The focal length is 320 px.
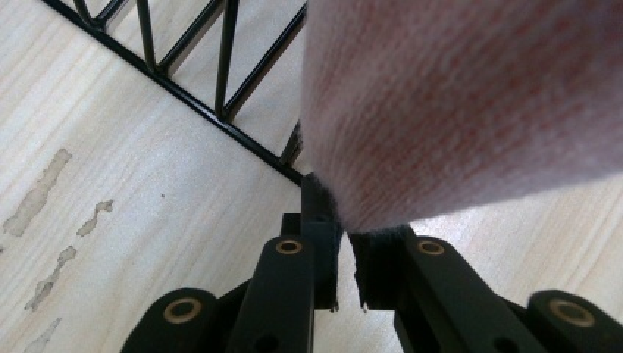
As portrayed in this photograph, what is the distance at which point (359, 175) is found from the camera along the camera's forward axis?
0.239 ft

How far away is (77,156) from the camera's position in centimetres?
13.0

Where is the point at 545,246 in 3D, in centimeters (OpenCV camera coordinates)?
(10.2, 3.0, 13.8)

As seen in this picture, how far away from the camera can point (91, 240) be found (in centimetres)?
12.7

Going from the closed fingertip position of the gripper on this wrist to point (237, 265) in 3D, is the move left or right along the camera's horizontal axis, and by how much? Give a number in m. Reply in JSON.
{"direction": "left", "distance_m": 0.040}

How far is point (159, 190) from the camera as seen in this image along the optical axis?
130 millimetres

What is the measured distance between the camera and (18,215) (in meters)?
0.127

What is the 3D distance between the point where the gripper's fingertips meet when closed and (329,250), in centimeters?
3.6

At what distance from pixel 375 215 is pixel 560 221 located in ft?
0.373

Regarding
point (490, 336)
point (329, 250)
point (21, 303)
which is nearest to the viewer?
point (490, 336)

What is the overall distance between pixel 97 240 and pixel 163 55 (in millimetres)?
81

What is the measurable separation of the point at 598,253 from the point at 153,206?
0.191 meters

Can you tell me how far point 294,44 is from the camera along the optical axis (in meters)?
0.138

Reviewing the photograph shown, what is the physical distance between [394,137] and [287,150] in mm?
75

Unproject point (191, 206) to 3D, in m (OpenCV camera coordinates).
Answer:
(-0.049, 0.012, 0.130)

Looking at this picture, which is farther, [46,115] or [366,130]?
[46,115]

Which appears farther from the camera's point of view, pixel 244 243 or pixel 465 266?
pixel 244 243

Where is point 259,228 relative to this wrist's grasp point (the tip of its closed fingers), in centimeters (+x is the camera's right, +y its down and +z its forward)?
(-3.1, 1.4, 1.8)

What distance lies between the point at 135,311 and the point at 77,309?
0.023m

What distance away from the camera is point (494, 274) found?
0.445 feet

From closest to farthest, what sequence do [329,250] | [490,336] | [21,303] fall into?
[490,336]
[329,250]
[21,303]

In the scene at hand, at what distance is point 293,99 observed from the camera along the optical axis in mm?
136

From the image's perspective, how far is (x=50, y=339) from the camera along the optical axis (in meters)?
0.124

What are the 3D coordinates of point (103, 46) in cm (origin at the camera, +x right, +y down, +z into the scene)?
(-8.8, -5.5, 13.3)

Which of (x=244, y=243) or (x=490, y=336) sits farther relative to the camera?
(x=244, y=243)

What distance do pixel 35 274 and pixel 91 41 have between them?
3.83 inches

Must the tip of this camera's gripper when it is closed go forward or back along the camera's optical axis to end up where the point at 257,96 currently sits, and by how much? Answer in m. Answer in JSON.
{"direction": "forward", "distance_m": 0.021}
